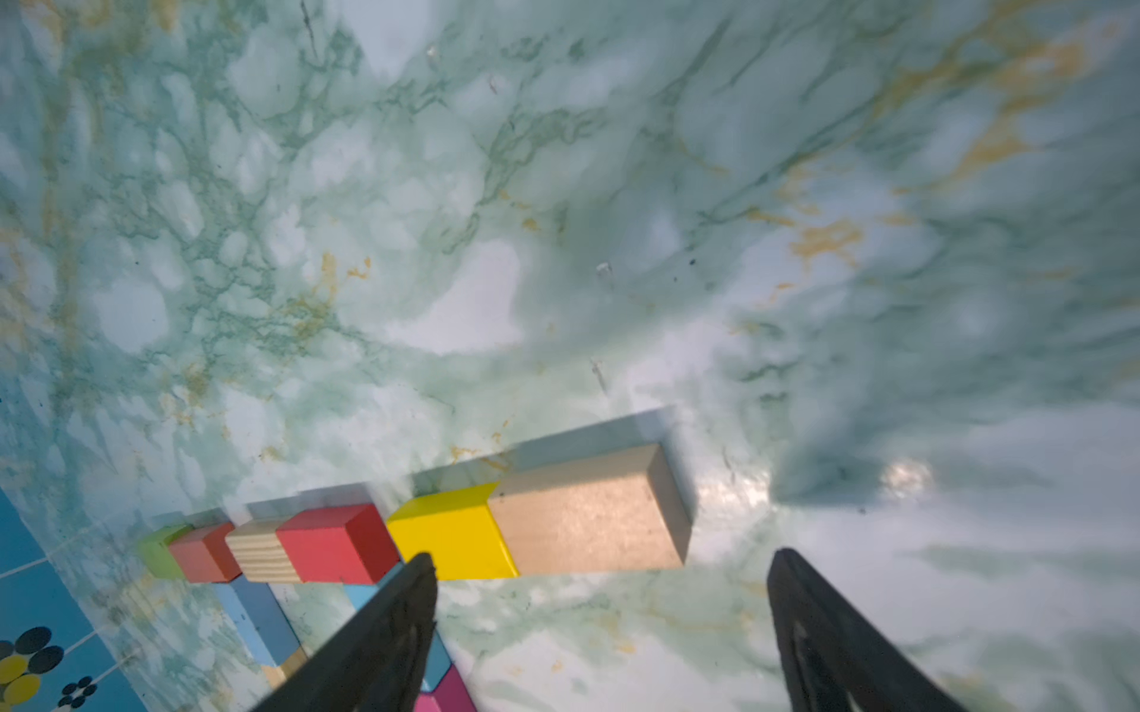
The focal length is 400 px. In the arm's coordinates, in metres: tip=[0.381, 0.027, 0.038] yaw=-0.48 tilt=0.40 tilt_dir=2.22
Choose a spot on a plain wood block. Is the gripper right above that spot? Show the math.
Plain wood block: pixel (583, 515)
Spot straight below the gripper: (616, 525)
Gap right in the picture ≈ -0.010 m
Gap up in the picture ≈ 0.000 m
Picture right, in the arm's axes = (cos(yaw), sin(yaw)) = (cos(-0.48), sin(-0.48)) = (0.887, -0.462)
Picture up, in the arm's axes = (-sin(yaw), cos(yaw)) = (0.462, 0.887)
Move = gap right × picture right + gap up × picture up = -0.010 × (0.887, -0.462) + 0.000 × (0.462, 0.887) = (-0.009, 0.005) m
Goal = tip + move = (0.381, 0.027) + (-0.009, 0.005) = (0.372, 0.032) m
Distance to move = √((-0.009)² + 0.005²) = 0.010 m
Lined up (within 0.02 m)? 0.010 < 0.02, so yes
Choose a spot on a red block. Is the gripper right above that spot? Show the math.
Red block: pixel (338, 544)
Spot straight below the gripper: (616, 525)
Gap right in the picture ≈ -0.126 m
Gap up in the picture ≈ -0.050 m
Picture right, in the arm's axes = (cos(yaw), sin(yaw)) = (cos(-0.48), sin(-0.48)) = (0.887, -0.462)
Picture up, in the arm's axes = (-sin(yaw), cos(yaw)) = (0.462, 0.887)
Move = gap right × picture right + gap up × picture up = -0.126 × (0.887, -0.462) + (-0.050) × (0.462, 0.887) = (-0.135, 0.014) m
Goal = tip + move = (0.381, 0.027) + (-0.135, 0.014) = (0.246, 0.041) m
Distance to move = √((-0.135)² + 0.014²) = 0.136 m
Lined up (within 0.02 m)? 0.136 ≥ 0.02, so no
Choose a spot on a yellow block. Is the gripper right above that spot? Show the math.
Yellow block: pixel (445, 525)
Spot straight below the gripper: (616, 525)
Gap right in the picture ≈ -0.063 m
Gap up in the picture ≈ -0.019 m
Picture right, in the arm's axes = (cos(yaw), sin(yaw)) = (cos(-0.48), sin(-0.48)) = (0.887, -0.462)
Picture up, in the arm's axes = (-sin(yaw), cos(yaw)) = (0.462, 0.887)
Move = gap right × picture right + gap up × picture up = -0.063 × (0.887, -0.462) + (-0.019) × (0.462, 0.887) = (-0.065, 0.012) m
Goal = tip + move = (0.381, 0.027) + (-0.065, 0.012) = (0.316, 0.039) m
Distance to move = √((-0.065)² + 0.012²) = 0.066 m
Lined up (within 0.02 m)? 0.066 ≥ 0.02, so no
